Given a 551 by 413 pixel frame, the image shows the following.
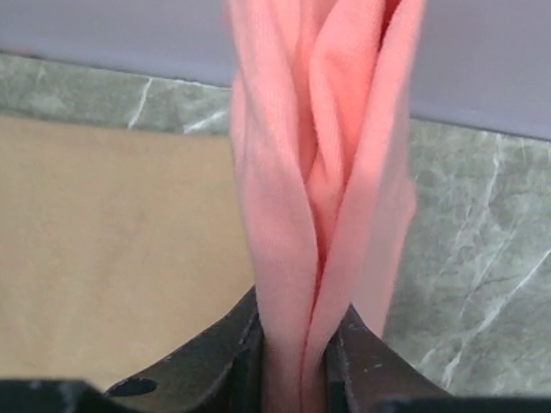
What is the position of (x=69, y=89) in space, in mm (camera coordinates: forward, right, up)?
(343, -124, 71)

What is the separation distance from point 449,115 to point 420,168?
40mm

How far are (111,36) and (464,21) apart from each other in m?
0.195

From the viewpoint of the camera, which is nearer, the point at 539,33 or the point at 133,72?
the point at 539,33

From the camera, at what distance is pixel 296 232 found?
0.377 feet

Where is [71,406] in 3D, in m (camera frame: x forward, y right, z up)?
(0.036, -0.013, -0.013)

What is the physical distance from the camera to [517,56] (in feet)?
0.845

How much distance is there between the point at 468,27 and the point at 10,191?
0.252 meters

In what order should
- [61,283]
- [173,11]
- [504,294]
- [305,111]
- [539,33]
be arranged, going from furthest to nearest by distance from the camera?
1. [504,294]
2. [61,283]
3. [173,11]
4. [539,33]
5. [305,111]

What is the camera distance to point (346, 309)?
4.49 inches

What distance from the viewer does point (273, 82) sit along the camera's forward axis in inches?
5.10

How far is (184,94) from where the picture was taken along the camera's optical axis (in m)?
0.344

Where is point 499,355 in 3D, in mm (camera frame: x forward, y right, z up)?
(317, 137, -91)

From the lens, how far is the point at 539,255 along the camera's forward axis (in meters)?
0.329

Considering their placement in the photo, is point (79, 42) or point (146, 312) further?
point (79, 42)

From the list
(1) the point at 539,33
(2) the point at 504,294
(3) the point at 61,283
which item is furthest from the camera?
(2) the point at 504,294

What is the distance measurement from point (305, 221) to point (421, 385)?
4.7cm

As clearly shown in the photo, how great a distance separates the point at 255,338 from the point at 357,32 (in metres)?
0.079

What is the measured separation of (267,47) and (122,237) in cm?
19.6

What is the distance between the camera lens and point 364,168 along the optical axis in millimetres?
124

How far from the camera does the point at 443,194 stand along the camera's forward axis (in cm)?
33.5

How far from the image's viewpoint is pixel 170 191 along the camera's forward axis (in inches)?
12.16
